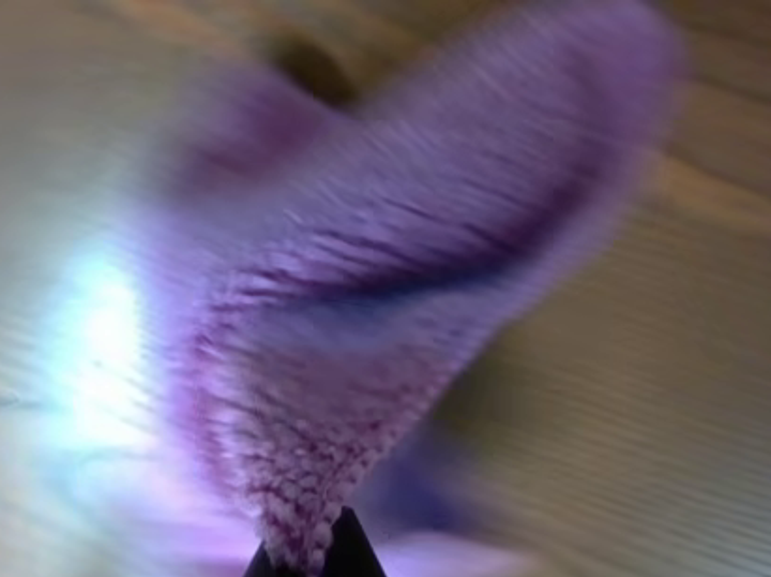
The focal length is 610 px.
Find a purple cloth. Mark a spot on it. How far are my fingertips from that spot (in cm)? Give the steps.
Where the fingertips would meet: at (306, 557), depth ≈ 9.5 cm
Purple cloth: at (364, 233), depth ≈ 26.2 cm
Ahead = object depth - fingertip depth = 26.2 - 9.5 = 16.7 cm
Right of the fingertips ≈ 2.5 cm
Down from the fingertips ≈ -7.8 cm
Total distance = √(ahead² + right² + down²) = √(16.7² + 2.5² + (-7.8)²) = 18.6 cm
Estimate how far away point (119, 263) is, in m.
0.280
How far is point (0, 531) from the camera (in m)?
0.340
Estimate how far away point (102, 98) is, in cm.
25.7
